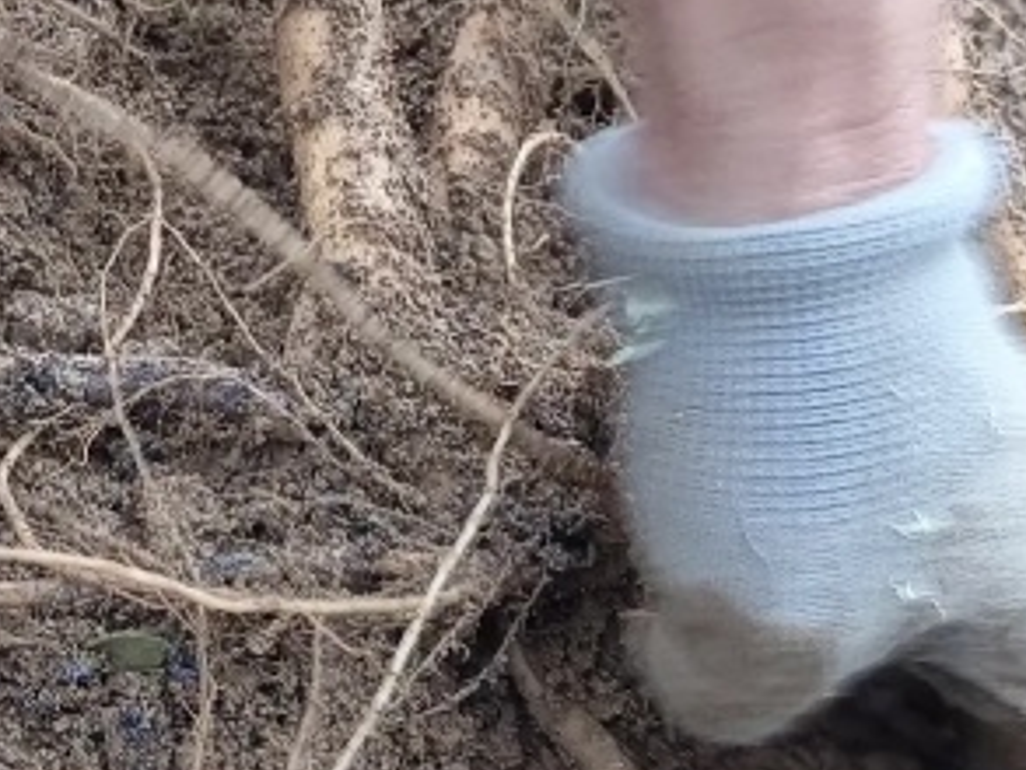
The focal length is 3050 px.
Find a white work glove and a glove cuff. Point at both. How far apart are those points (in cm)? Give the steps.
White work glove: pixel (901, 523), depth ≈ 59.4 cm
Glove cuff: pixel (782, 243), depth ≈ 57.6 cm
Gap in the image plane ≈ 6.0 cm
Depth gap = 59.4 − 57.6 = 1.8 cm
Total distance = √(gap in the image plane² + depth gap²) = √(6.0² + 1.8²) = 6.3 cm
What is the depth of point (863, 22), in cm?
55.7
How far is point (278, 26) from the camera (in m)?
0.778
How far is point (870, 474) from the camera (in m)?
0.591
